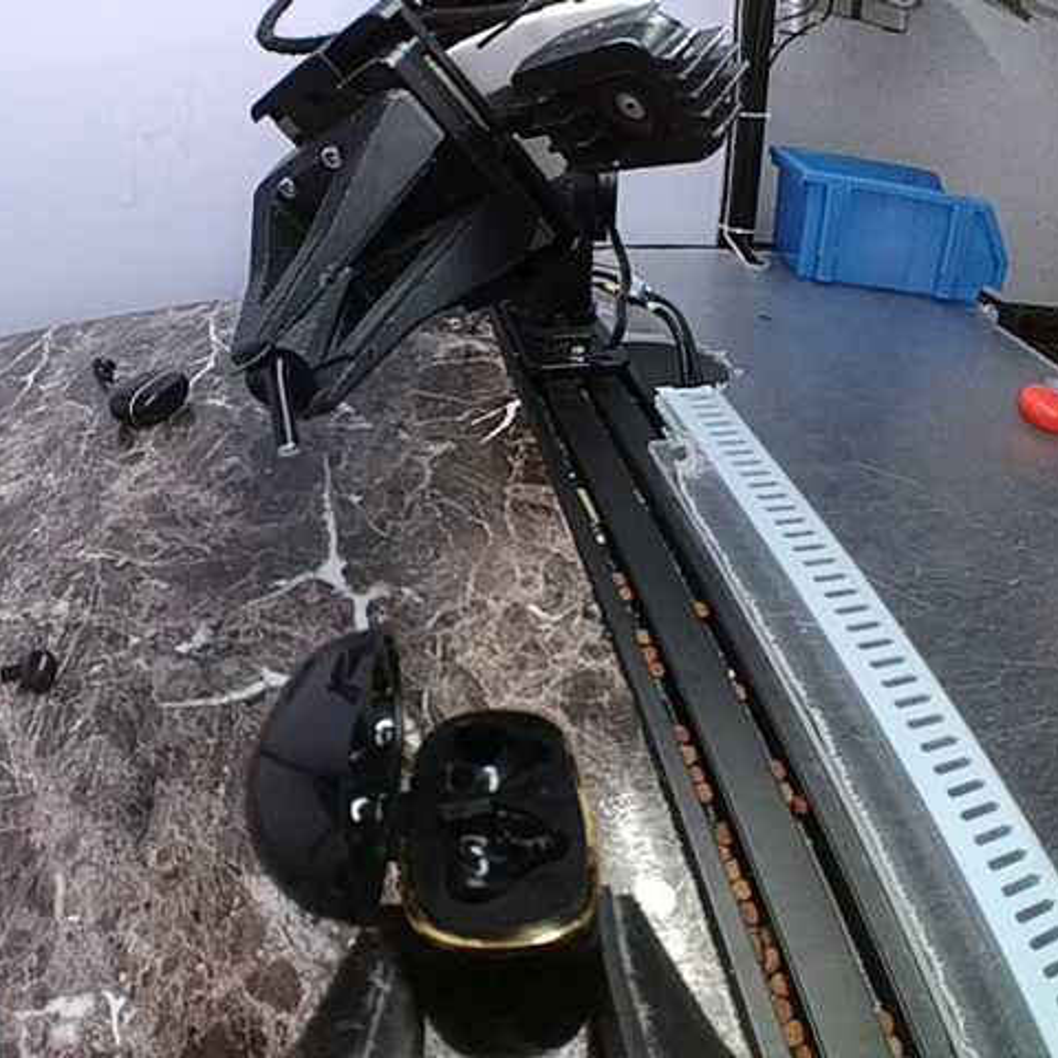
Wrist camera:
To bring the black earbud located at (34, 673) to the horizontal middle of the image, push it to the right.
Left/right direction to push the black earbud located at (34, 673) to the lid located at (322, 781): right.
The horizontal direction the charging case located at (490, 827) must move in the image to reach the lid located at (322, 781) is left.
